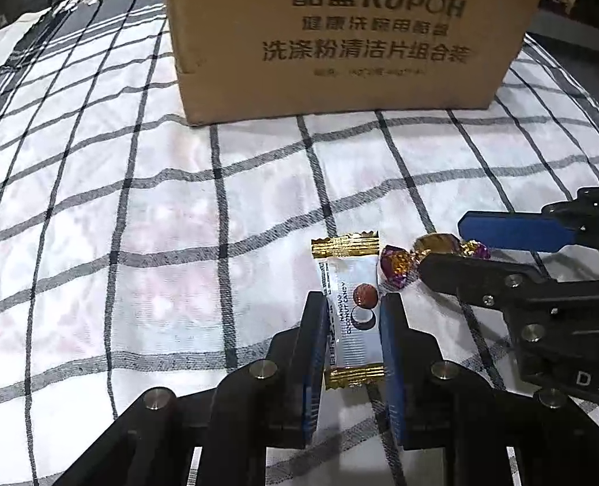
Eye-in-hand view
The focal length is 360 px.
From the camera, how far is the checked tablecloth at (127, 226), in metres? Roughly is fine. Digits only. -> 0.18
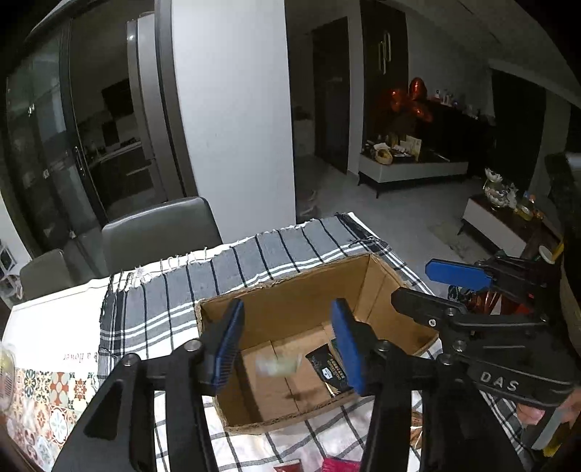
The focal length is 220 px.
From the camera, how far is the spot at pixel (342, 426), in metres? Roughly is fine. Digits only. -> 0.23
